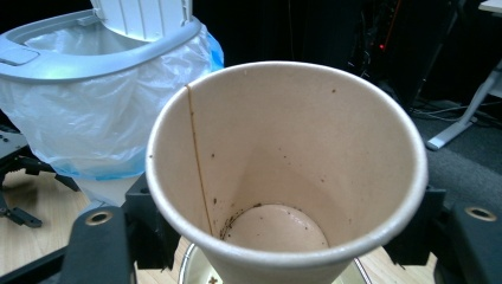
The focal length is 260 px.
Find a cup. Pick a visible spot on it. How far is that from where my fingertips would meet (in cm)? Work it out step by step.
Where the fingertips would meet: pixel (270, 156), depth ~ 11.2 cm
Cup: pixel (287, 160), depth ~ 11.8 cm
Ahead = object depth - fingertip depth = 11.8 - 11.2 = 0.6 cm
Right of the fingertips ~ 0.8 cm
Down from the fingertips ~ 0.2 cm
Distance = sqrt(ahead**2 + right**2 + down**2) = sqrt(0.6**2 + 0.8**2 + 0.2**2) = 1.0 cm
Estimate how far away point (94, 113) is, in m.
0.221
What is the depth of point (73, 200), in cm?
41.0
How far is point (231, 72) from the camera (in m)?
0.088
